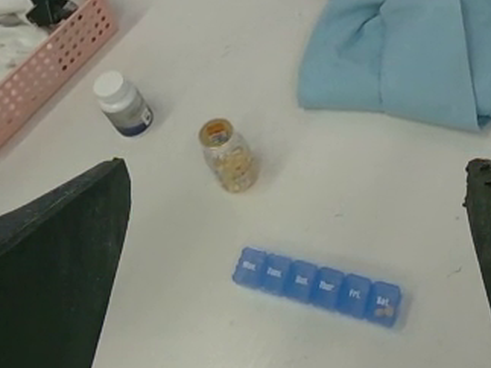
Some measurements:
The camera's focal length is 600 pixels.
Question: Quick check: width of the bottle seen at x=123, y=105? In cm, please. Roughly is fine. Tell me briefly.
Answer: The bottle seen at x=123, y=105 is roughly 5 cm across.

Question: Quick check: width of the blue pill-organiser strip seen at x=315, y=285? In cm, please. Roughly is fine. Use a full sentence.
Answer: The blue pill-organiser strip seen at x=315, y=285 is roughly 4 cm across.

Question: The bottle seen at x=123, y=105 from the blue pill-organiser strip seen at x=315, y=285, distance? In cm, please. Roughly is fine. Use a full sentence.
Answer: The bottle seen at x=123, y=105 and the blue pill-organiser strip seen at x=315, y=285 are 32 cm apart.

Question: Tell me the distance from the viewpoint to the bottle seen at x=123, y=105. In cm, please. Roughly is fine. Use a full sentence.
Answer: The camera is separated from the bottle seen at x=123, y=105 by 72 cm.

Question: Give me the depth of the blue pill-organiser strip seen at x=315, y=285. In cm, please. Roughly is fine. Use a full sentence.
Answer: The range from the camera to the blue pill-organiser strip seen at x=315, y=285 is 59 cm.

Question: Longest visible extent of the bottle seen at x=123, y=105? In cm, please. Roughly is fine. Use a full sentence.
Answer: In the real world, the longest dimension of the bottle seen at x=123, y=105 is about 9 cm.

